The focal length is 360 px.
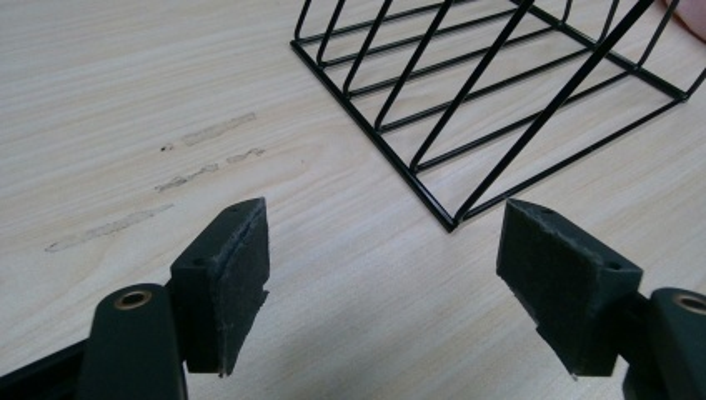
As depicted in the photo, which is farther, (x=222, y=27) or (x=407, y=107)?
(x=222, y=27)

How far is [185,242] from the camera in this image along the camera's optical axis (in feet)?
0.501

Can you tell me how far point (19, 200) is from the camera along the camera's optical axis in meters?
0.161

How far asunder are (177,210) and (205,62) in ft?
0.369

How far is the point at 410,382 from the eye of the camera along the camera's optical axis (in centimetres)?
12.5

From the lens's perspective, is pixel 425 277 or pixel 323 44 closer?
pixel 425 277

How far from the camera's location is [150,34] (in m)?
0.242

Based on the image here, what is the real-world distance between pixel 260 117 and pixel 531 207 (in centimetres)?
15.1

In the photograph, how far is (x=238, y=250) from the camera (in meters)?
0.077

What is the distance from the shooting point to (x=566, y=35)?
0.870 ft

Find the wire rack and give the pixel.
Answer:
(502, 100)

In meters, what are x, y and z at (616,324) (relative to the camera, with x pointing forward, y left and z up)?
(0.069, -0.051, -0.024)

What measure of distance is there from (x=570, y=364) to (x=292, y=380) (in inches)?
3.43

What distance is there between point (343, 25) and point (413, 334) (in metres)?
0.216

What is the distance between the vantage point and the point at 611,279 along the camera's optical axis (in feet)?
0.218

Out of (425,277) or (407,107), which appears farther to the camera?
(407,107)

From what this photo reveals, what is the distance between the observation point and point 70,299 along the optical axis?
137mm

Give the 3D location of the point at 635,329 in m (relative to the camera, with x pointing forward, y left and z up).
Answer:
(0.065, -0.051, -0.024)
